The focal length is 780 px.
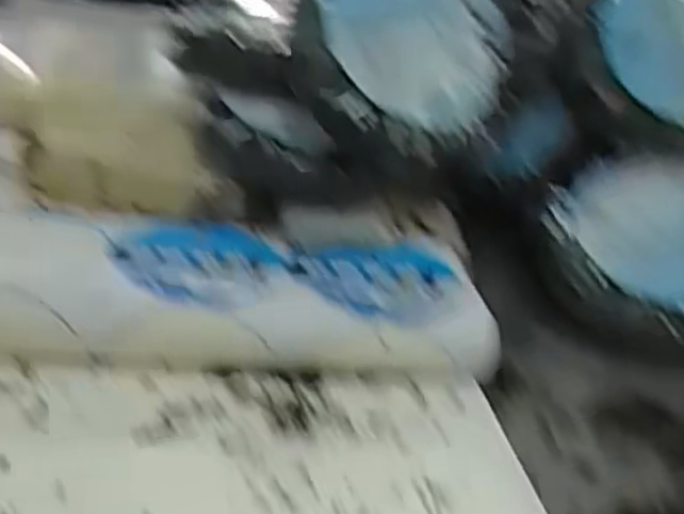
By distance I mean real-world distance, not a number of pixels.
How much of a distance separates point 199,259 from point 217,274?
26mm

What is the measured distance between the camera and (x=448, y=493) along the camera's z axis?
50.5 centimetres

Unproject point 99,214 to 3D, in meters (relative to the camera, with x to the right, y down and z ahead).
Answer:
(-0.216, -0.038, 0.678)

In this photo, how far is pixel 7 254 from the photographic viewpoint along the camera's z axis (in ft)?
1.864

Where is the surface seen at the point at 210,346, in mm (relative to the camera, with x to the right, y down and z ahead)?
(-97, 65, 564)

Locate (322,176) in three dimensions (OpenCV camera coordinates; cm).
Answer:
(-1.8, -6.7, 66.7)

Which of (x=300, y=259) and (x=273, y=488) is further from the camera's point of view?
(x=300, y=259)

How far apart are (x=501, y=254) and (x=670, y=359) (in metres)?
0.211

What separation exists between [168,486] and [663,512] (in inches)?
12.98

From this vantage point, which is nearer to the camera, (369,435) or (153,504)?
(153,504)

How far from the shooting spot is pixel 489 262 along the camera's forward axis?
0.858 meters

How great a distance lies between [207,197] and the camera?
670 millimetres

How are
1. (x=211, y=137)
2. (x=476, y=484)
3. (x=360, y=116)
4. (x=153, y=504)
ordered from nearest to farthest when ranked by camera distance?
(x=153, y=504) < (x=476, y=484) < (x=360, y=116) < (x=211, y=137)

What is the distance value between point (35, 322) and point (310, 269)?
21.3 cm

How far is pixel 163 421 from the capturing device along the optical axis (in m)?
0.525

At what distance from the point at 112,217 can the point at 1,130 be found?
19.1cm

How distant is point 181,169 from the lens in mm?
700

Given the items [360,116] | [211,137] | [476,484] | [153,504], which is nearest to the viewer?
[153,504]

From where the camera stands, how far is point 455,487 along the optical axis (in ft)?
1.676

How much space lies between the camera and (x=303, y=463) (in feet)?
1.656

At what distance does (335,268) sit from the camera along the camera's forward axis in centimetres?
61.7

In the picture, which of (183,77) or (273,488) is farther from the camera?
(183,77)

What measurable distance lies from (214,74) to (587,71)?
0.325 meters
